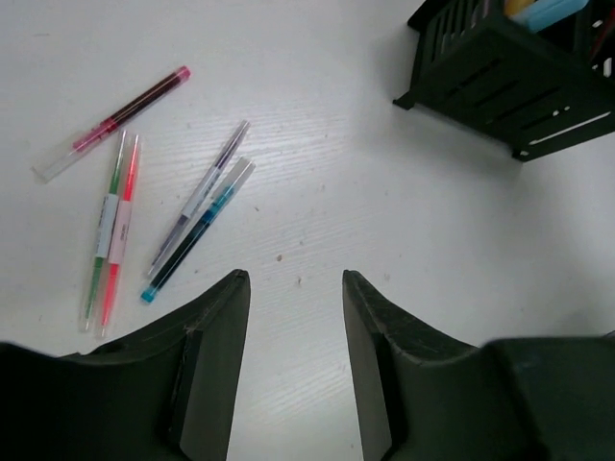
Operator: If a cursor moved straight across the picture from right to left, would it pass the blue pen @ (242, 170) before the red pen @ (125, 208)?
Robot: yes
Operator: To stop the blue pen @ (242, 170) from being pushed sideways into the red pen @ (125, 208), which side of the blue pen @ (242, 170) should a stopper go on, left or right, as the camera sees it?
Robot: left
